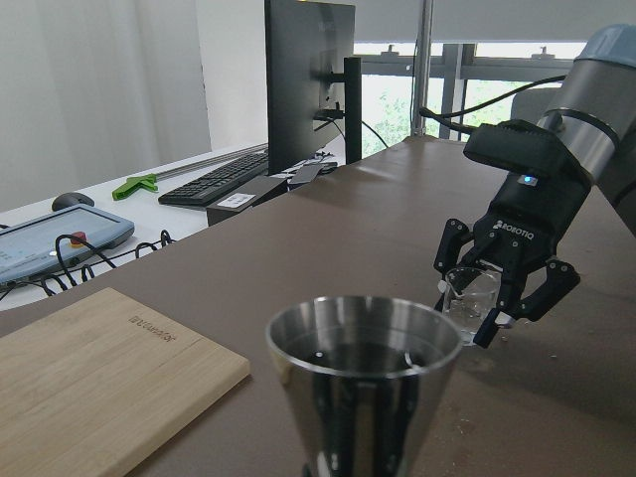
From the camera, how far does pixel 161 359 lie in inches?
17.43

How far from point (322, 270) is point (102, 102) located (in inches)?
94.18

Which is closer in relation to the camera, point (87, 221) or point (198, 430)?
point (198, 430)

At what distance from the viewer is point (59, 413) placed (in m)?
0.38

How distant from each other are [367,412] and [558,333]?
0.40 meters

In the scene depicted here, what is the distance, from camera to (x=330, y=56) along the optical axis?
108.1 centimetres

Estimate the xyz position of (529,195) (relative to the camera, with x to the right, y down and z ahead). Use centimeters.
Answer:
(18.3, -4.0, 40.1)

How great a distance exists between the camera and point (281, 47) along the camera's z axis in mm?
857

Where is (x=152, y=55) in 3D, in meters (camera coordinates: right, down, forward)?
(-0.838, -0.939, 2.331)

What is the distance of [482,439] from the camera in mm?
371

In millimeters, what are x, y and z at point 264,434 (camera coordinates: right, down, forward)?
(-44, 159, 380)

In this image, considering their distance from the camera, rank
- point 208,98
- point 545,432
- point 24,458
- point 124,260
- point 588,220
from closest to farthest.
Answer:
point 24,458
point 545,432
point 588,220
point 124,260
point 208,98

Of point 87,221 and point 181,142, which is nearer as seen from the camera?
point 87,221

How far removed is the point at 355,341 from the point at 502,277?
0.687 ft

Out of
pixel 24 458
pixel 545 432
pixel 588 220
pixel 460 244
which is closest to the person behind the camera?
pixel 24 458

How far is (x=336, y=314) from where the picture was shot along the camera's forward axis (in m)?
0.25

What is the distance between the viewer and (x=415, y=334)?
23.5cm

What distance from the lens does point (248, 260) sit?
2.160 ft

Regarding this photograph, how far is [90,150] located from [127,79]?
0.48 metres

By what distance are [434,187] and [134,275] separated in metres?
0.60

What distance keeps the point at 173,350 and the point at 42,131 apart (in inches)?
92.74

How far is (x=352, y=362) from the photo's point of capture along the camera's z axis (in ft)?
0.80

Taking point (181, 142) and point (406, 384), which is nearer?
point (406, 384)
